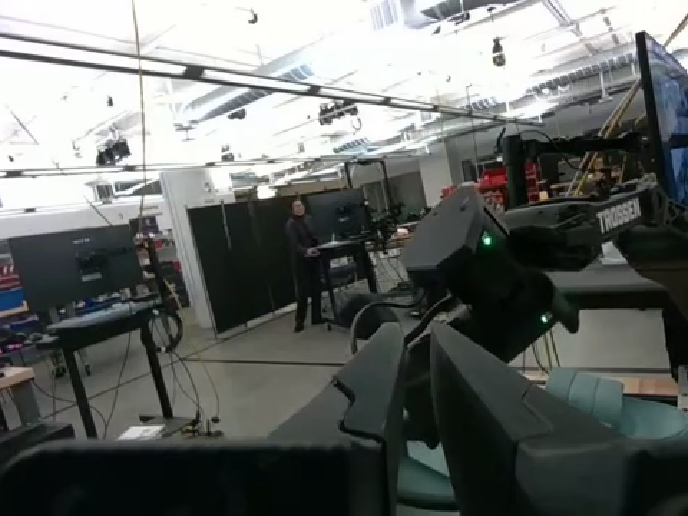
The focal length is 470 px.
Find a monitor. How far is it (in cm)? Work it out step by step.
Pixel: (78, 264)
Opposite edges: (69, 232), (85, 298)
Span in pixels = sqrt((85 - 69)**2 + (298 - 232)**2) = 68 px
True span ~ 41.0 cm
Depth = focal length * true span / span in pixels = 470 * 41.0 / 68 = 283.4 cm
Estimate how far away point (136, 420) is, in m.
3.285
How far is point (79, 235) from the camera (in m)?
2.785
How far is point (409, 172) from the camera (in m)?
5.219
